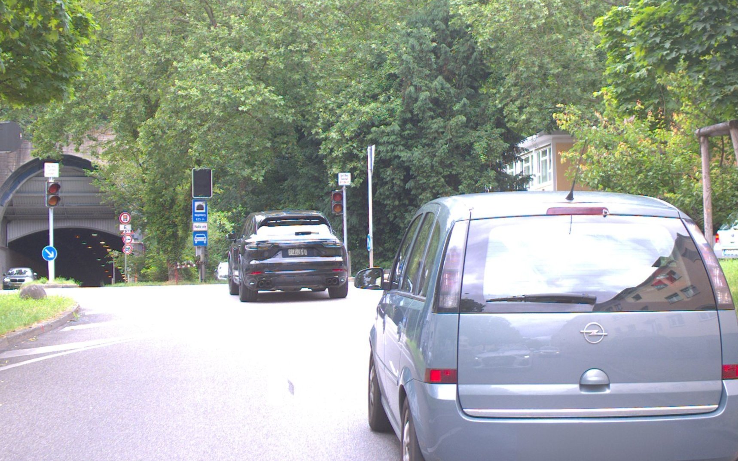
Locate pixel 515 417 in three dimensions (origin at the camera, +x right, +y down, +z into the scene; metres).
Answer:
(0.62, 0.79, 6.25)

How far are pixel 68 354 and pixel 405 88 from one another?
34160 millimetres

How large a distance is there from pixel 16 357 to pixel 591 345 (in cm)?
1024

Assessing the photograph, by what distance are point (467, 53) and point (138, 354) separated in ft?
113

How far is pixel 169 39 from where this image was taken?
5177 cm

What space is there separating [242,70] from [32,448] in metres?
39.5

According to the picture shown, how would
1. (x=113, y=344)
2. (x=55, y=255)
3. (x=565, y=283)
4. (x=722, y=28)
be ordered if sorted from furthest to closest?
1. (x=55, y=255)
2. (x=113, y=344)
3. (x=722, y=28)
4. (x=565, y=283)

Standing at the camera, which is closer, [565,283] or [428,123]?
[565,283]

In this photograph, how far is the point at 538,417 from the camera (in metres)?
6.24

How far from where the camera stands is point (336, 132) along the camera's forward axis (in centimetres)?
4949

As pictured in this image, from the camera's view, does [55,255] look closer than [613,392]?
No

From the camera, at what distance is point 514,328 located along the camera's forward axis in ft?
20.8

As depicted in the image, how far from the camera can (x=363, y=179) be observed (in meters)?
48.9

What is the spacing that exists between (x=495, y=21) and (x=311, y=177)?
10.2 metres

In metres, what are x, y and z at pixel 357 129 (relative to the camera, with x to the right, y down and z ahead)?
(-0.38, -3.33, 48.89)

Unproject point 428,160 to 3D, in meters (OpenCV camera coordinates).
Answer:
(1.89, -2.21, 47.11)

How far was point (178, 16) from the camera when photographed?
5192 centimetres

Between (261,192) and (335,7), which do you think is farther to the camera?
(261,192)

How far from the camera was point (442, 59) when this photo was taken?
159 ft

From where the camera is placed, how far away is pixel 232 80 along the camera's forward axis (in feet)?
163

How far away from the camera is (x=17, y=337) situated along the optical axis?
16.9 m

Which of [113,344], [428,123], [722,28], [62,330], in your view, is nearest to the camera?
[722,28]

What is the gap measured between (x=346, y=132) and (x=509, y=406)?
42871 mm
